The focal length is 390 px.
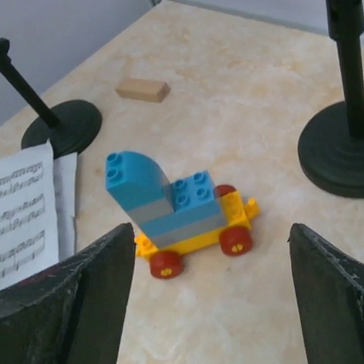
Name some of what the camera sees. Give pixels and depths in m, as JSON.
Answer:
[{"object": "holder", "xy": [361, 146], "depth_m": 0.323}, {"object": "blue-and-orange toy car", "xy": [179, 214], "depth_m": 0.297}]

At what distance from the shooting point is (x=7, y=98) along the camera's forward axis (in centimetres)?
65.3

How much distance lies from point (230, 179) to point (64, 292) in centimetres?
30.4

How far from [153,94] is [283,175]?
0.22 m

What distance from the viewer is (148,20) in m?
0.66

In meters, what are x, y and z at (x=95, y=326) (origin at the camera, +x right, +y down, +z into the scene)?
(-0.022, 0.038, 0.104)

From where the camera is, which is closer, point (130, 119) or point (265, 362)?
point (265, 362)

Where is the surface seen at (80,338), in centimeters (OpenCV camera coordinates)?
(-2.4, 3.7, 9.3)

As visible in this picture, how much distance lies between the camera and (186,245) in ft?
1.08

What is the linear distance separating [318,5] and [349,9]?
280mm

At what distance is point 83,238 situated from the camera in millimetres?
407

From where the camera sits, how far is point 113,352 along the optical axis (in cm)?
12.1

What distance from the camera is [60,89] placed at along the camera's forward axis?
0.62 metres

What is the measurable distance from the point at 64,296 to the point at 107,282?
2.9 cm

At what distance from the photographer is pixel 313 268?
112 mm

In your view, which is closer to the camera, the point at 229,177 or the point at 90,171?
the point at 229,177

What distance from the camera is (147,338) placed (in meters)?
0.31

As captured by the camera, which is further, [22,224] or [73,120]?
[73,120]
